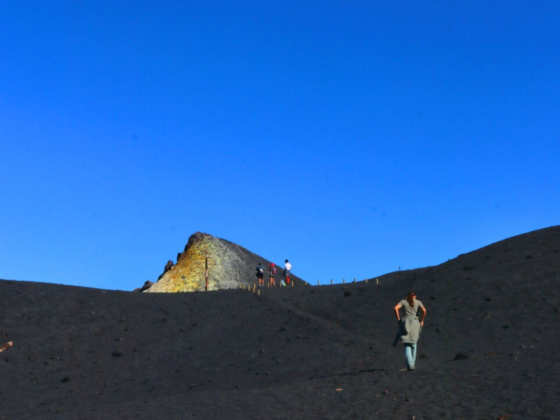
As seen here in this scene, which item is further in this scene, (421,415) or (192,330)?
(192,330)

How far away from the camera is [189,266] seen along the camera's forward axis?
66875 millimetres

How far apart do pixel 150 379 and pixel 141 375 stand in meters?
1.59

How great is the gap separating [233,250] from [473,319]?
4597cm

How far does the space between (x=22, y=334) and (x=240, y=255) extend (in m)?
39.2

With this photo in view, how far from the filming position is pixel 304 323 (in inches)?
1385

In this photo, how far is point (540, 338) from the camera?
2447cm

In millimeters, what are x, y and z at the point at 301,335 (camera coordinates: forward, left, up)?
(32312, -1134, -6626)

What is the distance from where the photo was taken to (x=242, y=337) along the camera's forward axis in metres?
34.7

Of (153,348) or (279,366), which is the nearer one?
(279,366)

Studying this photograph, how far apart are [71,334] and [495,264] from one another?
26.7 meters

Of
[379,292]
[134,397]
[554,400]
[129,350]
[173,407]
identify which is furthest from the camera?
[379,292]

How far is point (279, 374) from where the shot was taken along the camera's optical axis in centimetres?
2409

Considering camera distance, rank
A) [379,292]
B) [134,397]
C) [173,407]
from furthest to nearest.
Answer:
1. [379,292]
2. [134,397]
3. [173,407]

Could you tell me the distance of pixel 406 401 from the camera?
58.4ft

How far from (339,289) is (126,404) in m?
28.4

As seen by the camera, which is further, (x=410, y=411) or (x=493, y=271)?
(x=493, y=271)

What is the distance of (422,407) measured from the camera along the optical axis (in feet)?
56.4

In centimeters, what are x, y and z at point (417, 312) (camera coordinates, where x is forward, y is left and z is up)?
(2361, -533, -396)

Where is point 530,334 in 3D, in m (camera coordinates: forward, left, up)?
(25.59, -10.48, -5.20)

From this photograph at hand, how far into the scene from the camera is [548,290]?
104 ft

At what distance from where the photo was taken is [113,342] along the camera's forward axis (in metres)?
36.1

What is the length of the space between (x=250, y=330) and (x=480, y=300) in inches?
517
